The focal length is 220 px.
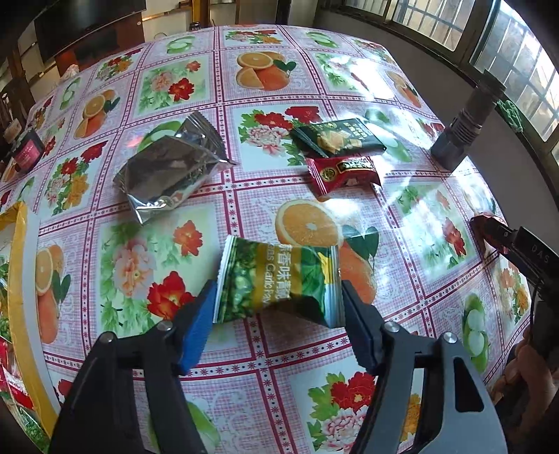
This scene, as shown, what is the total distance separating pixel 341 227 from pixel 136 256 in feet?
0.477

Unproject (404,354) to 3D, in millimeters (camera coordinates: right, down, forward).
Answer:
(45, 44, 57)

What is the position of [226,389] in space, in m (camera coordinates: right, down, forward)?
(-0.029, 0.090, 0.094)

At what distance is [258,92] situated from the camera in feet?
0.682

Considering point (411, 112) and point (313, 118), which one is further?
point (411, 112)

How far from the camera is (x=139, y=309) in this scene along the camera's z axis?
108 millimetres

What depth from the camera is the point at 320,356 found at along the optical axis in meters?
0.110

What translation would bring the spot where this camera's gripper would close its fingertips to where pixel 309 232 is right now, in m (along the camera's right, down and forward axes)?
(0.022, -0.033, 0.014)

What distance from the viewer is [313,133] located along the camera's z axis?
184mm

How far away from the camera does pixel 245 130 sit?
186mm

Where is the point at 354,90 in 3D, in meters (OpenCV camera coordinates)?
(0.101, -0.185, 0.228)

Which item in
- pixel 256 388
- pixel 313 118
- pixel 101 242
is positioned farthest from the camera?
pixel 313 118

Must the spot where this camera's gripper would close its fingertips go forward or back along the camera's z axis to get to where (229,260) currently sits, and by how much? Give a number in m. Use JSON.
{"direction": "back", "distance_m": 0.018}

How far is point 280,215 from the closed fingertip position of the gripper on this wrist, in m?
0.049

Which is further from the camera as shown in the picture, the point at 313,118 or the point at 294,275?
the point at 313,118

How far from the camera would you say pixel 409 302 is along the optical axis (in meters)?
0.129

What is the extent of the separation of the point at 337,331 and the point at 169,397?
10.2 centimetres

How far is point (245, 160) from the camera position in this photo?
0.548ft

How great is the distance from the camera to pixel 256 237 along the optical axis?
13.9 centimetres

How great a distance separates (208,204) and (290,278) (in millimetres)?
79

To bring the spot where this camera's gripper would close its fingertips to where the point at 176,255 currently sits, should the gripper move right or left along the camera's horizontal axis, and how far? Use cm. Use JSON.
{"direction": "left", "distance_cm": 6.4}

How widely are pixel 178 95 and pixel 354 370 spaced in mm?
309

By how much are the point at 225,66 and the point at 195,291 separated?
10.40 inches

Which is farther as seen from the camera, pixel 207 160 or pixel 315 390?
pixel 207 160

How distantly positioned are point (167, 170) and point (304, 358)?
5.73 inches

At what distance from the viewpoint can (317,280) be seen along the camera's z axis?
107 mm

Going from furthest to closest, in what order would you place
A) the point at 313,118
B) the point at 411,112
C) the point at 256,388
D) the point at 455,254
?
the point at 411,112, the point at 313,118, the point at 455,254, the point at 256,388
